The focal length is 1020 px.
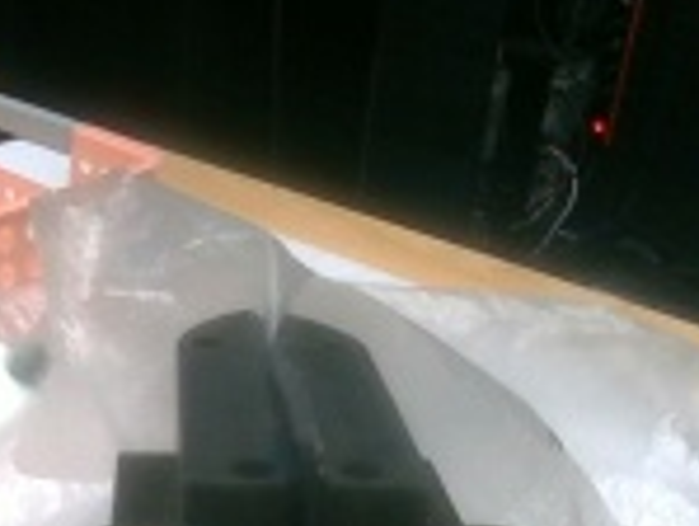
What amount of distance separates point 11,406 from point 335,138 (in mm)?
1642

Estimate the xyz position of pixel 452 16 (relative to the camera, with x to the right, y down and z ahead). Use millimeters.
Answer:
(165, -415, 1841)

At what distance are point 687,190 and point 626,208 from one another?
0.13 m

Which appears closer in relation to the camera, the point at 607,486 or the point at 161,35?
the point at 607,486

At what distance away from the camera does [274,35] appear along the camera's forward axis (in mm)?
1580

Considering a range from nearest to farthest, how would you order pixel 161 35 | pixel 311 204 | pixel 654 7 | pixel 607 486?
pixel 607 486, pixel 311 204, pixel 161 35, pixel 654 7

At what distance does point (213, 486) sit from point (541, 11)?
2.01 m

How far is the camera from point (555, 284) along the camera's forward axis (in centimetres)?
56.4

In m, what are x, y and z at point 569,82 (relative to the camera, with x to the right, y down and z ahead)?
(0.395, -0.327, 2.020)

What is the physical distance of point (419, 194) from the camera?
1935 millimetres

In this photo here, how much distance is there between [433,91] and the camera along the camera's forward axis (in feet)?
6.15

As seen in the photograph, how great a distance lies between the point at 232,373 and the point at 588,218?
2.06 metres

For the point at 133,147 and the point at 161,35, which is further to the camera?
the point at 161,35

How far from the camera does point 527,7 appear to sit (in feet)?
6.53

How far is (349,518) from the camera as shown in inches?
3.19

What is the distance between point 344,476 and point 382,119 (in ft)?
5.78

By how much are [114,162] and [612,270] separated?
5.349 feet

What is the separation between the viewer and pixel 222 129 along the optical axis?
1562 millimetres

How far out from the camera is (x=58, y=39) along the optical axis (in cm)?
130.8

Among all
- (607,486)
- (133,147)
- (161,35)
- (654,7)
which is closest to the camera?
(607,486)

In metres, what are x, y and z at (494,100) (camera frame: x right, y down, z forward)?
(0.254, -0.290, 1.967)

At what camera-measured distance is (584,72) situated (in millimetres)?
2025
